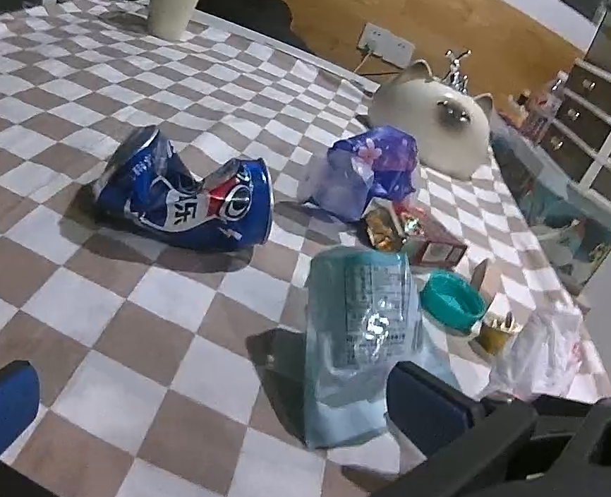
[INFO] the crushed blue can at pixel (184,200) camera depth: 28.0 cm
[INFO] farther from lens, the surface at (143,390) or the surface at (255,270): the surface at (255,270)
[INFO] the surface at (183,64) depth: 62.7 cm
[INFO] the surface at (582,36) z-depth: 151.0 cm
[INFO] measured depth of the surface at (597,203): 118.2 cm
